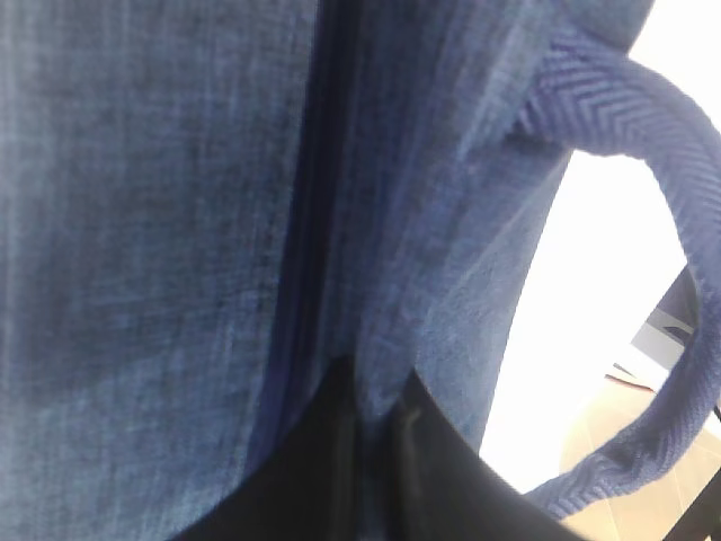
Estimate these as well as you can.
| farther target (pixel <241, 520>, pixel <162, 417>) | pixel <162, 417> |
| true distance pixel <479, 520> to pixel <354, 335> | 0.045 meters |
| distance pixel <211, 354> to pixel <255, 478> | 0.038 meters |
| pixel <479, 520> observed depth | 0.064 meters |
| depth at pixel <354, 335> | 0.104 meters |
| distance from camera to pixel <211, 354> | 0.108 meters |
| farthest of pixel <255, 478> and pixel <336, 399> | pixel <336, 399> |
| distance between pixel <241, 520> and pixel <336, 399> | 0.034 meters |
